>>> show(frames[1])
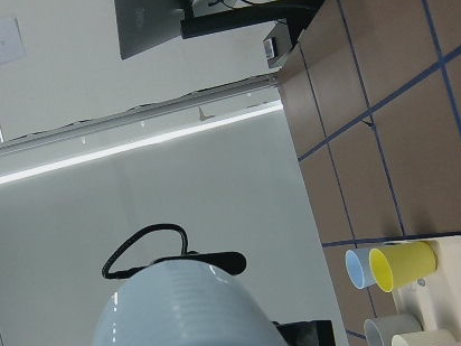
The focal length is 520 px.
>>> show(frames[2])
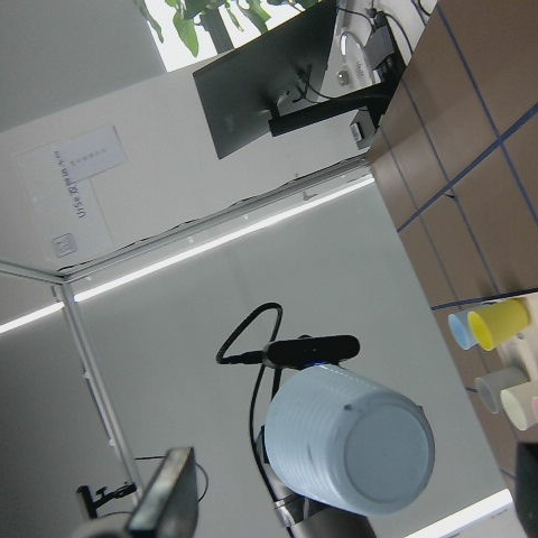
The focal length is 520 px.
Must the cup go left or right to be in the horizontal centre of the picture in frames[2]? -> Left
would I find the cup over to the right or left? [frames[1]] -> Right
